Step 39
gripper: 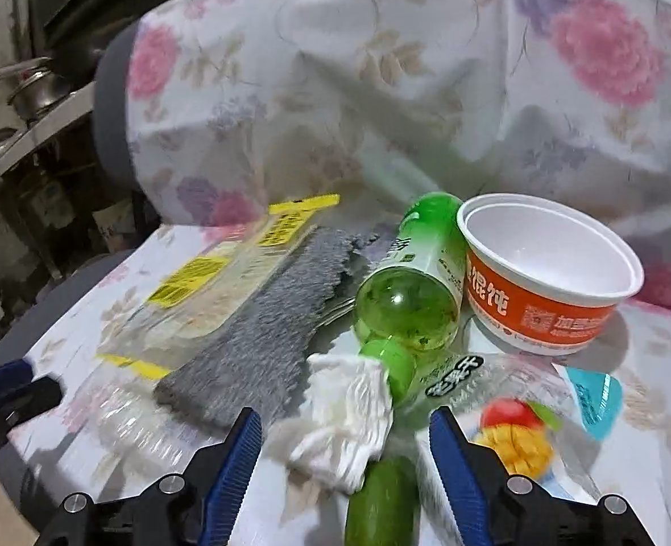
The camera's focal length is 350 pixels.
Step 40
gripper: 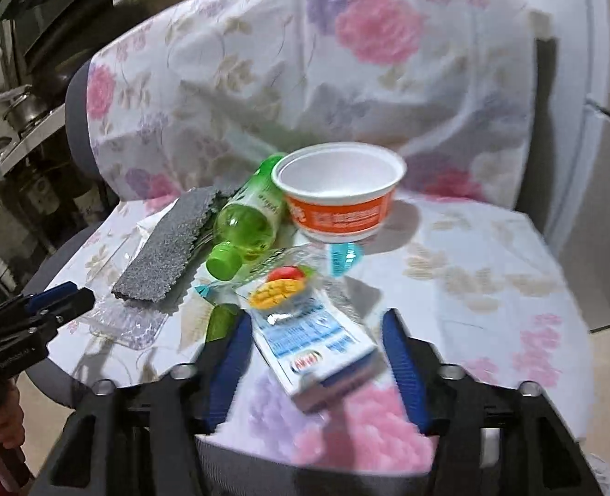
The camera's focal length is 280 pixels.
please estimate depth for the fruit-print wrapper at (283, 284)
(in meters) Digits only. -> 0.214
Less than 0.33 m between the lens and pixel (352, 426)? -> Yes.
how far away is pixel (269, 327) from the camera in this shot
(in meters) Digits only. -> 0.196
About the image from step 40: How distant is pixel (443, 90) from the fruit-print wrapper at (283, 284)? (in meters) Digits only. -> 0.290
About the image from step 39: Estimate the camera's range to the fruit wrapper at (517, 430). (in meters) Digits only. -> 0.127
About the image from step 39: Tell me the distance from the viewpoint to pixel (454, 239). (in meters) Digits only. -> 0.244
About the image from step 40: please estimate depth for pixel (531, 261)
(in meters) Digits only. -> 0.229
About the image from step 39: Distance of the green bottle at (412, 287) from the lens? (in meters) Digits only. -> 0.198
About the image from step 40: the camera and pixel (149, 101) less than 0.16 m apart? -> No.
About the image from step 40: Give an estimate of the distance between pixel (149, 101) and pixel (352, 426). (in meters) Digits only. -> 0.486
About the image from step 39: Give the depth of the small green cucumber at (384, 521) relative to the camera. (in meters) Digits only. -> 0.118
